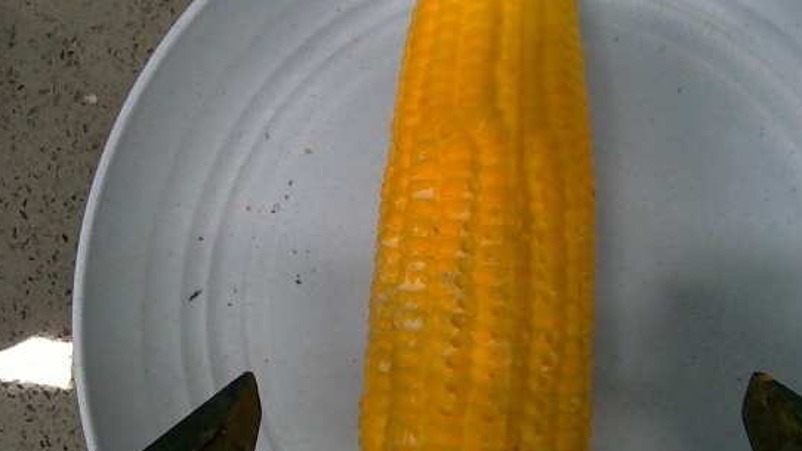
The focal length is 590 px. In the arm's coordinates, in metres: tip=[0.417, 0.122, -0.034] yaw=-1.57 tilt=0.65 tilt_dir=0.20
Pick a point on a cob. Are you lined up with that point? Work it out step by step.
Cob: at (475, 411)
Going straight down, the gripper lands at: (490, 382)
Error right in the image ≈ -0.003 m
Error up in the image ≈ -0.006 m
Image right, in the arm's axes = (cos(yaw), sin(yaw)) = (cos(-1.57), sin(-1.57)) = (0.001, -1.000)
Image up, in the arm's axes = (-sin(yaw), cos(yaw)) = (1.000, 0.001)
Move = error right · image right + error up · image up = -0.003 · (0.001, -1.000) + (-0.006) · (1.000, 0.001) = (-0.006, 0.003) m
Goal = tip + move = (0.417, 0.122) + (-0.006, 0.003) = (0.411, 0.125) m
Distance to move = √((-0.006)² + 0.003²) = 0.007 m
Lined up (within 0.02 m)? 0.007 < 0.02, so yes
